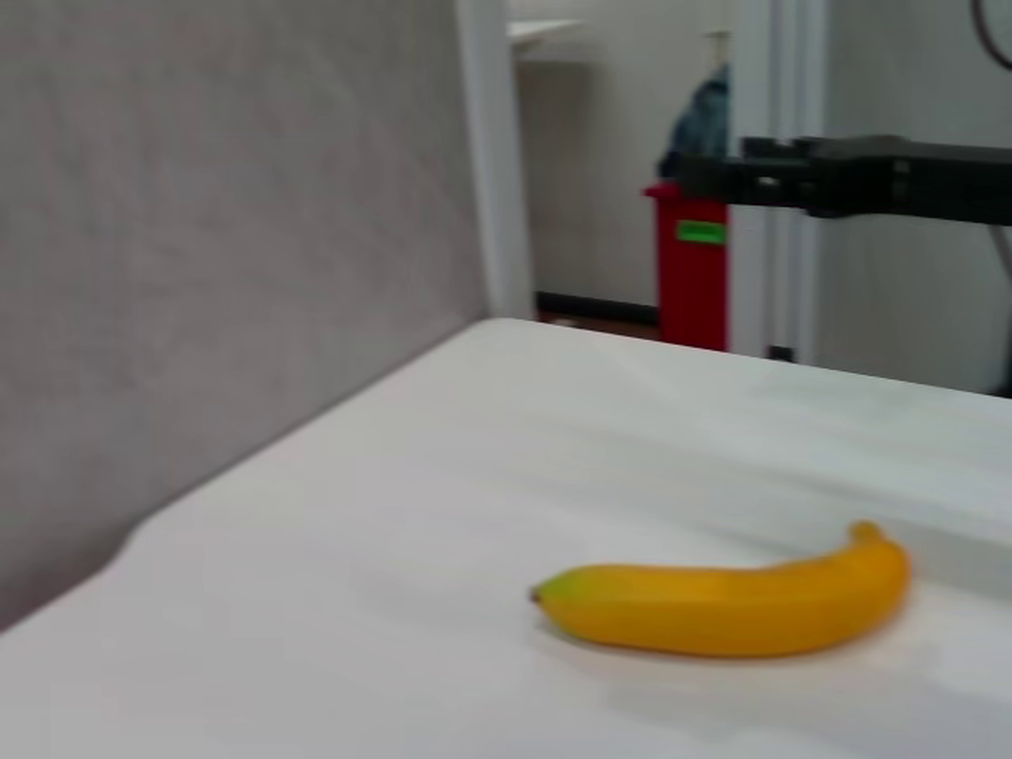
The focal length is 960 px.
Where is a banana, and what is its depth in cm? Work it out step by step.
Position in the image: (799, 607)
Edges: (564, 631), (909, 575)
Size in the image = √((909 − 564)² + (631 − 575)²) = 350 px
True size ≈ 17.5 cm
Distance = focal length × true size / size in the image = 960 × 17.5 / 350 = 48.0 cm
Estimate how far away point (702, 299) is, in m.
1.976
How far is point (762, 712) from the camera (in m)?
0.429
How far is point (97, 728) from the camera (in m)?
0.447
